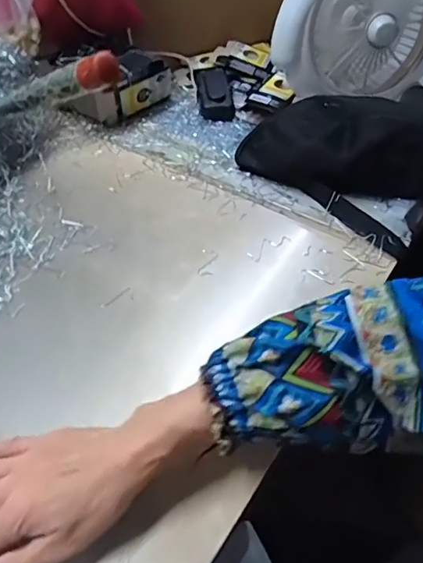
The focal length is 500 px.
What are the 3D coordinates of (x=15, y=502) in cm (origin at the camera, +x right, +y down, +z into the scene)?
(-12.5, 14.2, 34.9)

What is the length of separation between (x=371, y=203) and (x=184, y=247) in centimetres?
21.8

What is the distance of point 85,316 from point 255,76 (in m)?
0.484

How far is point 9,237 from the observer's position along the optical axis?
55.1 cm

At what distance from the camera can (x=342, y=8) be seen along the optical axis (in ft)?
2.018

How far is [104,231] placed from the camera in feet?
1.820

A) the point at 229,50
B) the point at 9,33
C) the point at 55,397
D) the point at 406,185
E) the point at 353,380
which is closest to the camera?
the point at 353,380

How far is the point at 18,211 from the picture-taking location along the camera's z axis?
58.8 centimetres

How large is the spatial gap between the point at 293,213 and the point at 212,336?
184 millimetres

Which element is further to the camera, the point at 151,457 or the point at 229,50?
the point at 229,50

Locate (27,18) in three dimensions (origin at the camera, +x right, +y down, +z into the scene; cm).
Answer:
(-23.4, -33.7, 63.9)

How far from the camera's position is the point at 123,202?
1.953 ft

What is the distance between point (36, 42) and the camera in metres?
0.666

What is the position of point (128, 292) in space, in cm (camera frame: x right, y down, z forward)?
(-8.1, 1.0, 50.5)

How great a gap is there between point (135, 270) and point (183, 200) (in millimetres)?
119

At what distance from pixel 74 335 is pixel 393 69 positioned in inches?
23.04

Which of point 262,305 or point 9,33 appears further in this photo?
point 9,33

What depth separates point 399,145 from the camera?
52.6 cm

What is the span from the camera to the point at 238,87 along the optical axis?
76.5cm

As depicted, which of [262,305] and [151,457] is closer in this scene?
[151,457]

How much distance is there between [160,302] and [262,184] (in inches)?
7.94

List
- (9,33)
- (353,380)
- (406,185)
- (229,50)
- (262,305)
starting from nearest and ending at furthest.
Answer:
(353,380) < (262,305) < (406,185) < (9,33) < (229,50)

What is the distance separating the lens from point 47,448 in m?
0.369
